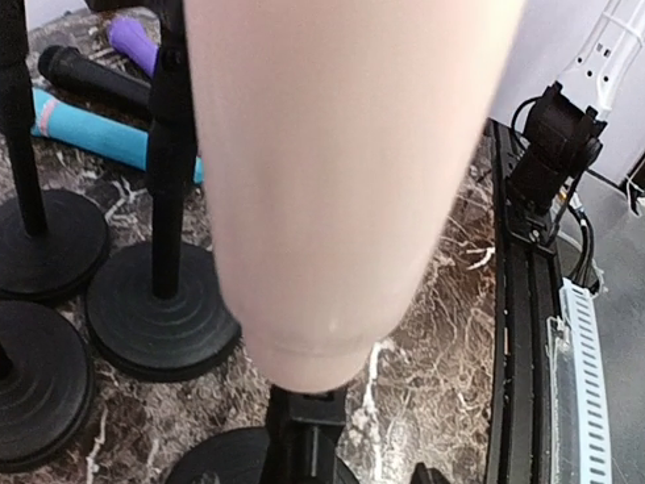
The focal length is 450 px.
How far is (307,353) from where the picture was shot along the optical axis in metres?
0.062

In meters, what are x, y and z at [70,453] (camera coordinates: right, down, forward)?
(-0.141, 0.118, 0.206)

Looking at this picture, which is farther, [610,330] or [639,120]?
[639,120]

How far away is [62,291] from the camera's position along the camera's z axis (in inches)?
10.46

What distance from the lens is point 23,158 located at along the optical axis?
23.1cm

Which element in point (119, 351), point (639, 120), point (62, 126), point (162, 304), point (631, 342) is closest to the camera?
point (119, 351)

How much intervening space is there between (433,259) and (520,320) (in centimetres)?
9.9

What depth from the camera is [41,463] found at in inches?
7.59

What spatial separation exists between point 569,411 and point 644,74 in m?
0.567

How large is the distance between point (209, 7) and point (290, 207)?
19 mm

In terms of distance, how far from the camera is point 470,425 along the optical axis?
29.2cm

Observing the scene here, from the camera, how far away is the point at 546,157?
454 millimetres

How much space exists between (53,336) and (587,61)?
520 mm

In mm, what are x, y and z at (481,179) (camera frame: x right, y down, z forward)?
(198, -78, 537)

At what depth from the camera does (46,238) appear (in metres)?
0.280

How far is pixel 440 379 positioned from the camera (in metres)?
0.313

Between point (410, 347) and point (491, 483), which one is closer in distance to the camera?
point (491, 483)

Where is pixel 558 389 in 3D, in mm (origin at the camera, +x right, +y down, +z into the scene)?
(200, 123, 331)

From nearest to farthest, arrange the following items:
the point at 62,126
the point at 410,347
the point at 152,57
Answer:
the point at 410,347 → the point at 62,126 → the point at 152,57

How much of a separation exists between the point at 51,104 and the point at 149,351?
10.33 inches

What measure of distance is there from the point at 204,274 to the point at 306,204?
27.2 cm

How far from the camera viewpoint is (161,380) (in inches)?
9.97
